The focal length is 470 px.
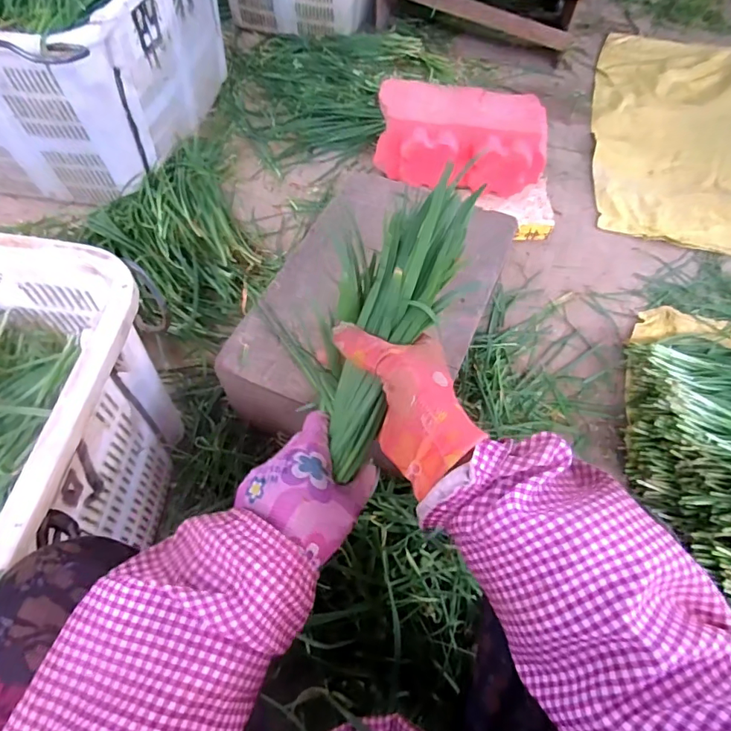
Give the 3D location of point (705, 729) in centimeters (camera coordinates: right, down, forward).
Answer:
(16.0, 17.2, 22.1)

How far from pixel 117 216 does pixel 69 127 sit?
16.3 centimetres

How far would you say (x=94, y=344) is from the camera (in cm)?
43.5

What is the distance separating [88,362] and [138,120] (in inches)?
28.12

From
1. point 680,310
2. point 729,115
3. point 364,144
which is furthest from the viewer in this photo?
point 729,115

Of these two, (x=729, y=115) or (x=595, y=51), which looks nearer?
(x=729, y=115)

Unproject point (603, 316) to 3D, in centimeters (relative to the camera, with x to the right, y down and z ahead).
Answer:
(47.2, -9.7, 93.0)

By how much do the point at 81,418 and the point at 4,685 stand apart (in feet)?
0.645

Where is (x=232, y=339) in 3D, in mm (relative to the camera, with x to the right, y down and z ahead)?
(-174, -34, 614)

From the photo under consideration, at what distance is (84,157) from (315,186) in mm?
468

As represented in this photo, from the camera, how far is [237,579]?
0.285m

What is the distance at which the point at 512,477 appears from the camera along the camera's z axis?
0.292m

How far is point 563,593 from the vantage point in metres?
0.260

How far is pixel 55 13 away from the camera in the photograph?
0.842 meters

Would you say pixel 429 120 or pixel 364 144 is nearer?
pixel 429 120

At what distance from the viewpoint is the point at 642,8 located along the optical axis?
1.593m

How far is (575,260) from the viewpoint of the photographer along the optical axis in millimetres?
1001

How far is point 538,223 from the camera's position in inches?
38.84

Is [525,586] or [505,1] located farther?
[505,1]

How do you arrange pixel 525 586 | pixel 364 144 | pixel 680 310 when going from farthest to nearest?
pixel 364 144 > pixel 680 310 > pixel 525 586

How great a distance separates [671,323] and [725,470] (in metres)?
0.381

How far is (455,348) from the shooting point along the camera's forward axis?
620 mm

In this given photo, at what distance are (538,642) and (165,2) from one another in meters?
1.191
